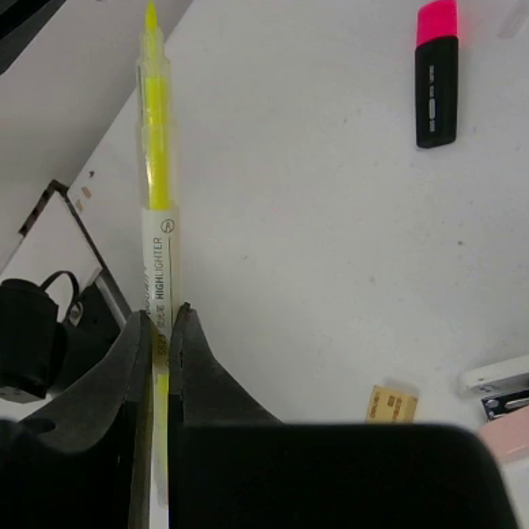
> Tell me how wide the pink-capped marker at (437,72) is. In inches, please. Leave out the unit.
1.0
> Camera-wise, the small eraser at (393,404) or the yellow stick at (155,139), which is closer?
yellow stick
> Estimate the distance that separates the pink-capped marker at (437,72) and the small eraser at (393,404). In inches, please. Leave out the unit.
8.2
